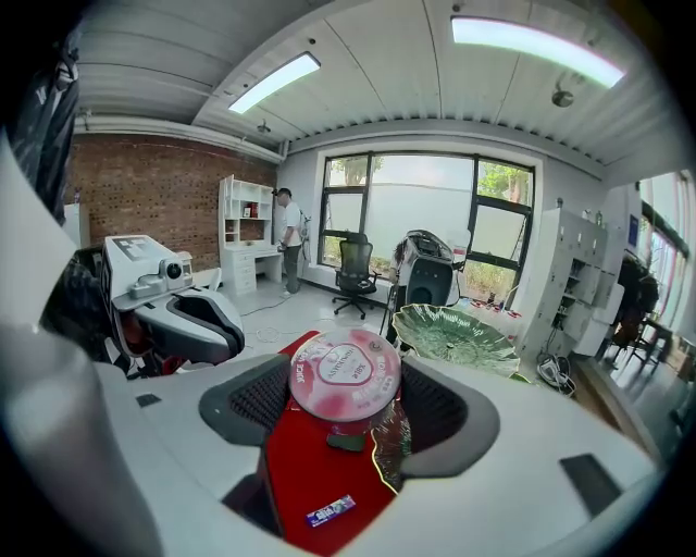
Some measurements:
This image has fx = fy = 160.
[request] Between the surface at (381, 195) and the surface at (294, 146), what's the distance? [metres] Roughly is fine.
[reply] 2.1
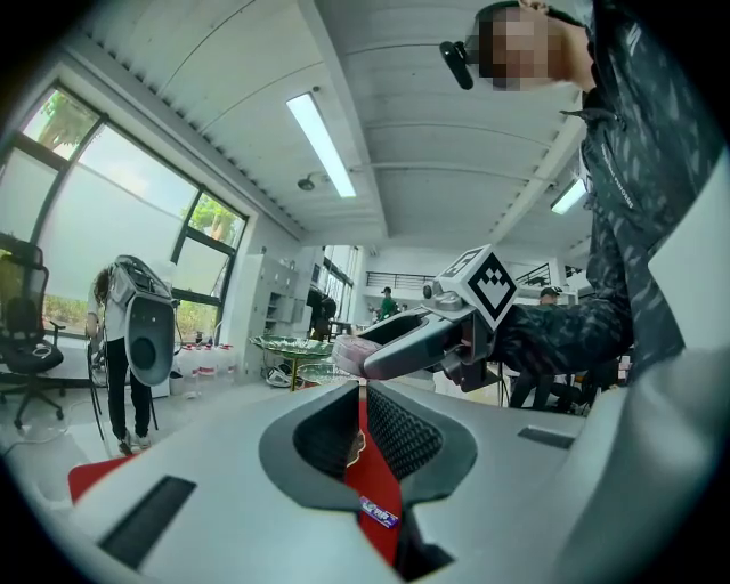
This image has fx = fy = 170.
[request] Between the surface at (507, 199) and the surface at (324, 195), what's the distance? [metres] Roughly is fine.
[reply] 2.7
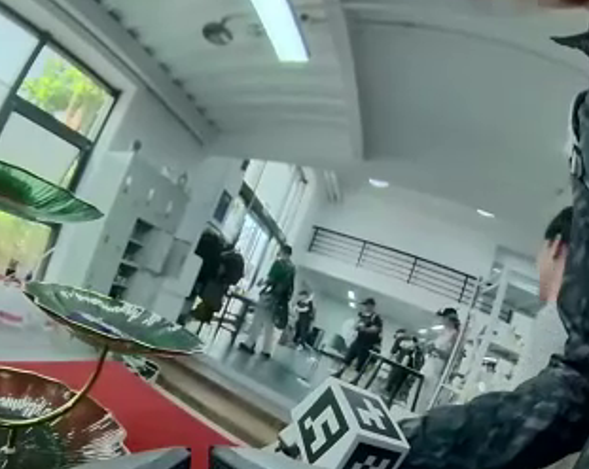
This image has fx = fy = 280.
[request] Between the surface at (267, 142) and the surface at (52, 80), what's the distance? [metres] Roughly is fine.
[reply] 2.3
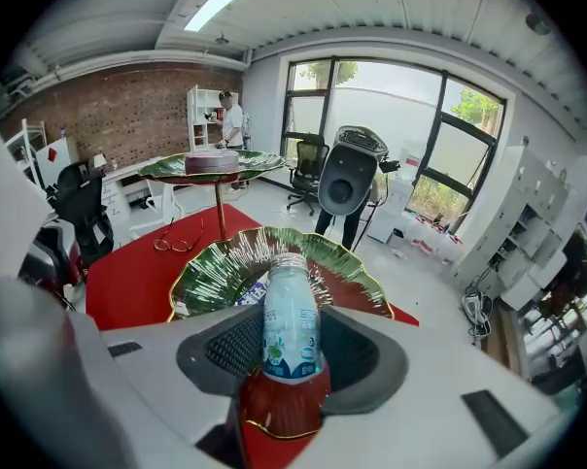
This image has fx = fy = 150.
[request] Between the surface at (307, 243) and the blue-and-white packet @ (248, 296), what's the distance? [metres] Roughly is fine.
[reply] 0.1
